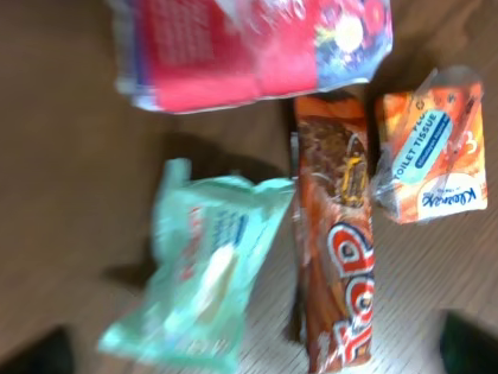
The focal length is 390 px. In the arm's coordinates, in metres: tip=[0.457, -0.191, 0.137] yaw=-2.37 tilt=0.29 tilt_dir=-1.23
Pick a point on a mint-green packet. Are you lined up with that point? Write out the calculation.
Mint-green packet: at (217, 216)
Spot straight below the gripper: (221, 243)
Gap right in the picture ≈ -0.002 m
Gap up in the picture ≈ 0.014 m
Picture right, in the arm's axes = (cos(yaw), sin(yaw)) = (cos(-2.37), sin(-2.37)) = (-0.717, -0.697)
Picture up, in the arm's axes = (-sin(yaw), cos(yaw)) = (0.697, -0.717)
Move = gap right · picture right + gap up · picture up = -0.002 · (-0.717, -0.697) + 0.014 · (0.697, -0.717) = (0.011, -0.009) m
New position = tip + move = (0.457, -0.191) + (0.011, -0.009) = (0.468, -0.200) m
Length of the move = √(0.011² + (-0.009)²) = 0.014 m
Lined up (within 0.02 m)? 0.014 < 0.02, so yes
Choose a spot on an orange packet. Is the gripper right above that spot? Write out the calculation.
Orange packet: at (431, 181)
Spot straight below the gripper: (221, 243)
Gap right in the picture ≈ 0.117 m
Gap up in the picture ≈ 0.031 m
Picture right, in the arm's axes = (cos(yaw), sin(yaw)) = (cos(-2.37), sin(-2.37)) = (-0.717, -0.697)
Picture up, in the arm's axes = (-sin(yaw), cos(yaw)) = (0.697, -0.717)
Move = gap right · picture right + gap up · picture up = 0.117 · (-0.717, -0.697) + 0.031 · (0.697, -0.717) = (-0.062, -0.104) m
New position = tip + move = (0.457, -0.191) + (-0.062, -0.104) = (0.395, -0.295) m
Length of the move = √((-0.062)² + (-0.104)²) = 0.121 m
Lined up (within 0.02 m)? 0.121 ≥ 0.02, so no
